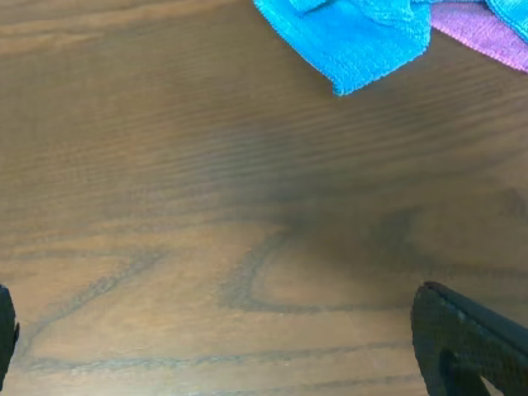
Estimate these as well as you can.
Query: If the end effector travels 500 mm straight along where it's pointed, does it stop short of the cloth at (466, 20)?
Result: nope
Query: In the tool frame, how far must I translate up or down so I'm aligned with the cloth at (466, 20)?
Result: Go 45 mm up.
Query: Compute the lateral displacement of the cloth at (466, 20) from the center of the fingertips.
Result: Should be 176 mm to the right.
